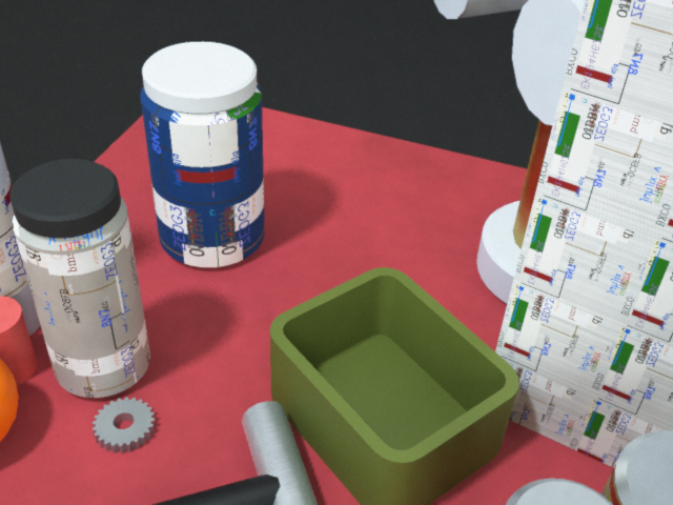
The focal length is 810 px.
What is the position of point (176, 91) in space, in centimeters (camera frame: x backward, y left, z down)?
(-51.8, 10.1, -10.2)

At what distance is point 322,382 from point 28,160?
5.152ft

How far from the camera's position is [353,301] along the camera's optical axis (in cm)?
52.8

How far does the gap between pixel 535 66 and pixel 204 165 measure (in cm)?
22.5

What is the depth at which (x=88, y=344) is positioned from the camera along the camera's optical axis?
48.2 centimetres

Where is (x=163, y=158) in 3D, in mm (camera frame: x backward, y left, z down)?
(-552, 116, -63)

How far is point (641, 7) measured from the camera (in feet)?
1.089

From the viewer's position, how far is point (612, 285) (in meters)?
0.418

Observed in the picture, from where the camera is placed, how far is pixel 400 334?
0.552 m

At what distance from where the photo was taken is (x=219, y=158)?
546mm

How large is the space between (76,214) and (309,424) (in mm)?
181

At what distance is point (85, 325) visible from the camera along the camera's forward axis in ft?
1.547

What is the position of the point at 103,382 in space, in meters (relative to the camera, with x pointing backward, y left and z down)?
(-0.505, 0.143, 0.080)

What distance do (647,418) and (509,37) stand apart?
7.030 feet

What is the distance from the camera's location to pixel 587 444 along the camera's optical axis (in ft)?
1.620

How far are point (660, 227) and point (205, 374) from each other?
0.301 m

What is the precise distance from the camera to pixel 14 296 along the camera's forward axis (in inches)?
20.88
